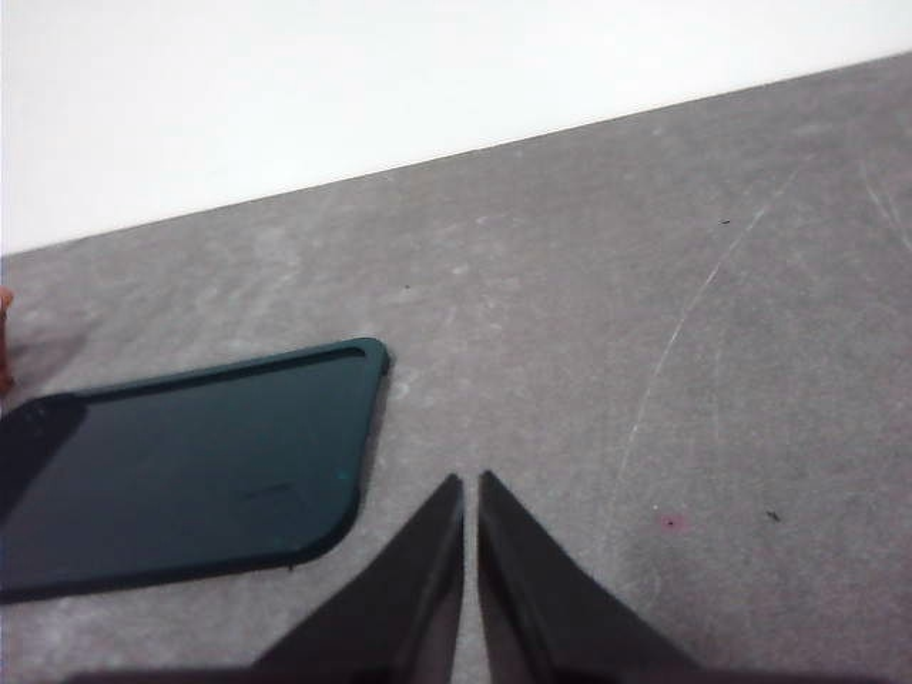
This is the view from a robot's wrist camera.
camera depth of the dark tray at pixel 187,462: 34.6 cm.
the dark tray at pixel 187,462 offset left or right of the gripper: 15.1 cm left.
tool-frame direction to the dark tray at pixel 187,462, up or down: Down.
